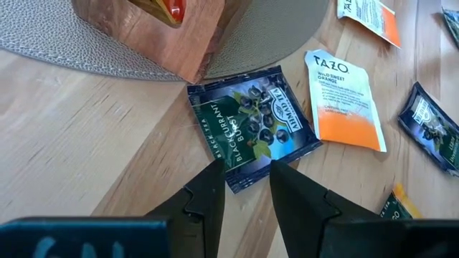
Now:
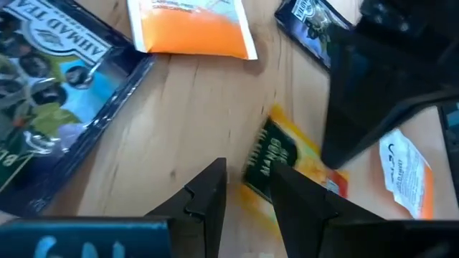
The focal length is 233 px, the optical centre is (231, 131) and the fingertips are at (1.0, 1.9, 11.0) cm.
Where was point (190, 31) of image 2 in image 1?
[345, 127]
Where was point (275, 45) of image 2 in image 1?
[396, 140]
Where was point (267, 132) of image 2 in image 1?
[389, 204]
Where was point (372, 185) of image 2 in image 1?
out of view
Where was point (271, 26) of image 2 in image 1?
[393, 125]
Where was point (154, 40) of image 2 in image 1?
[324, 131]
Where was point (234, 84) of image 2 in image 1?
[367, 166]
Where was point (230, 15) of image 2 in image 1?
[369, 117]
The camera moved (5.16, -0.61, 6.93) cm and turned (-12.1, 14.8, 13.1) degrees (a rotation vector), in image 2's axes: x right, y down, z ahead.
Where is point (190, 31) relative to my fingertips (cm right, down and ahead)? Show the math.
In image 1: (345, 127)
Lens distortion: small
Without the rotation = (345, 127) rotated by (12.1, -14.8, -13.1) degrees = (271, 61)
Disparity in x = 271 − 190 = 81 px
Pixels from centre = 271 − 231 = 40 px
Depth = (focal length × move right − pixels from centre × move ahead) / disparity = (233 × 5.16 − 40 × 6.93) / 81 = (1202.28 − 277.2) / 81 = 925.08 / 81 = 11.4 cm
Right of the camera = (x − centre x) × depth / focal length = (190 − 231) × 11.4 / 233 = -2.0 cm
Down from the camera = (y − centre y) × depth / focal length = (31 − 131) × 11.4 / 233 = -4.9 cm
From the fingertips = (right, down, depth) − fingertips = (-2.0, -4.9, 11.4) − (1.0, 1.9, 11.0) = (-3.0, -6.8, 0.4) cm
If I closed now, would that point be between the fingertips? no
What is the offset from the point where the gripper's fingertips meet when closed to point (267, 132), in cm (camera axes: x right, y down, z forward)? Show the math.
In image 1: (389, 204)
Lens distortion: too large to triangulate
Depth ≈ 12.7 cm
Right of the camera = (x − centre x) × depth / focal length = (267 − 231) × 12.7 / 233 = 2.0 cm
Down from the camera = (y − centre y) × depth / focal length = (132 − 131) × 12.7 / 233 = 0.1 cm
From the fingertips = (right, down, depth) − fingertips = (2.0, 0.1, 12.7) − (1.0, 1.9, 11.0) = (1.0, -1.8, 1.7) cm
If I closed now, would that point be between the fingertips? no
